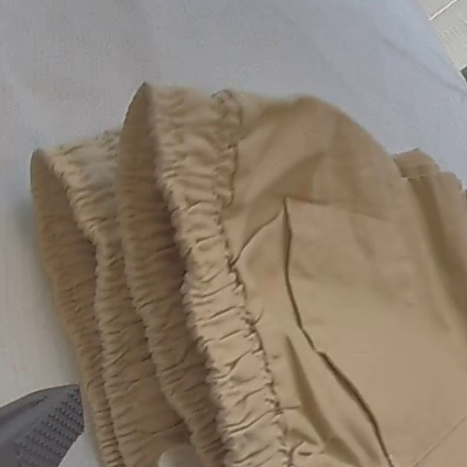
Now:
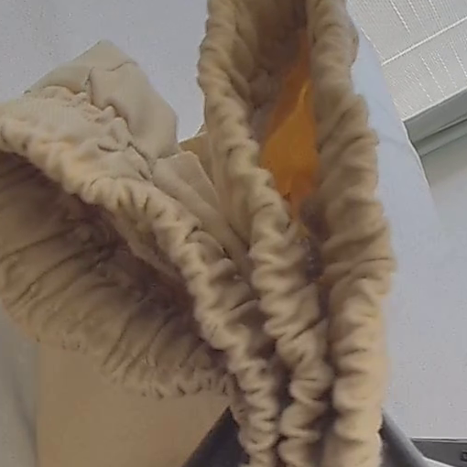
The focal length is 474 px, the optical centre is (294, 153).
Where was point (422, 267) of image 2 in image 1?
out of view
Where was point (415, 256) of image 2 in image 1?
out of view
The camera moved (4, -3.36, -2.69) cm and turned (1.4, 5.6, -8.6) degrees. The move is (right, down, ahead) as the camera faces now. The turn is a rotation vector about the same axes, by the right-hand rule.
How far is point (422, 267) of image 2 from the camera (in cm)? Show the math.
Same point in image 1: out of view, so can't triangulate
Estimated depth ≈ 83.4 cm
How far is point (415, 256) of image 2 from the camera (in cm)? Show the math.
Same point in image 1: out of view, so can't triangulate
Estimated depth ≈ 82.3 cm
